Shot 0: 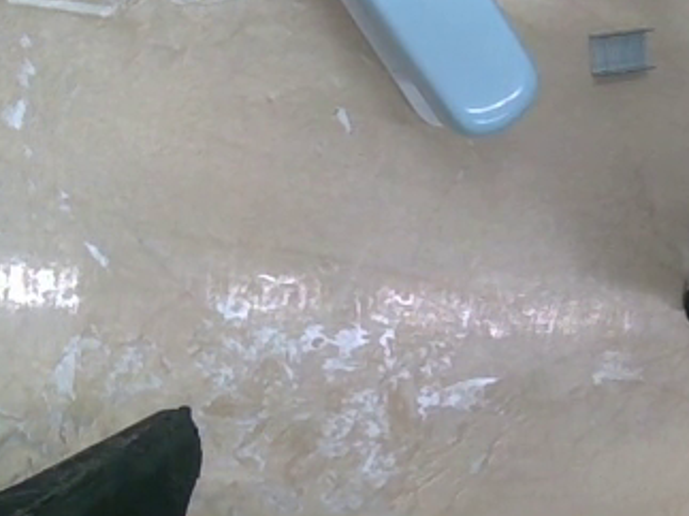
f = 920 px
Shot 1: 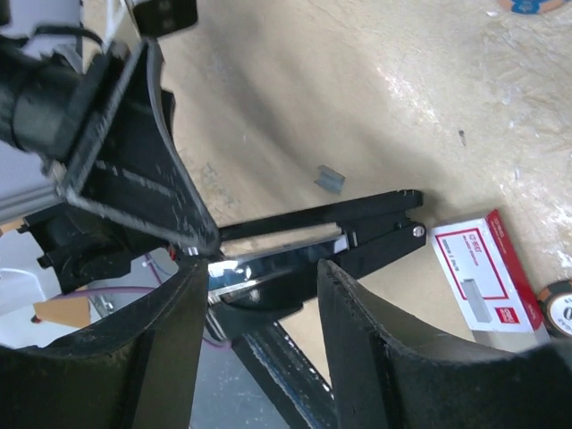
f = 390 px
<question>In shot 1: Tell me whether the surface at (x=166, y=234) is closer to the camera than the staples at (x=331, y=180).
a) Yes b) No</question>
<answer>a) Yes</answer>
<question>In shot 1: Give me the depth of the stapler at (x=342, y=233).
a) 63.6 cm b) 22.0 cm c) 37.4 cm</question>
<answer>b) 22.0 cm</answer>
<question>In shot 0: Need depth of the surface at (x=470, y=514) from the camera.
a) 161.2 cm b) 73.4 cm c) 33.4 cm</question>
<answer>c) 33.4 cm</answer>
